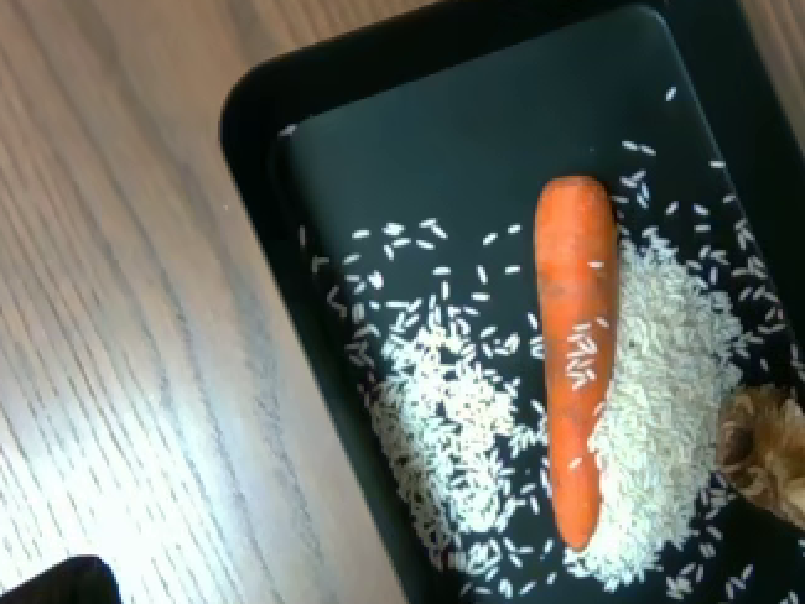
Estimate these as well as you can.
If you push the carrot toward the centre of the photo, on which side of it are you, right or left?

Right

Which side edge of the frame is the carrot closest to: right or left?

Right

